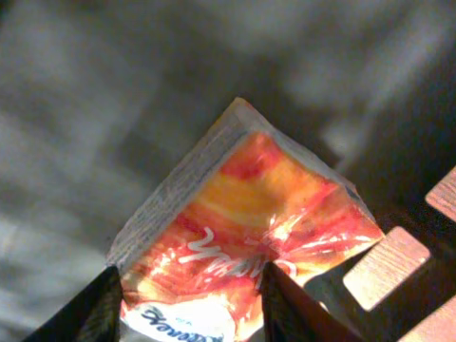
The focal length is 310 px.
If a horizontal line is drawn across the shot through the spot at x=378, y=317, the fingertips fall above it.
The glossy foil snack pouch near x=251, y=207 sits 3 centimeters from the gripper's fingertips.
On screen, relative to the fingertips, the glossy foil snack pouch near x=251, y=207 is higher.
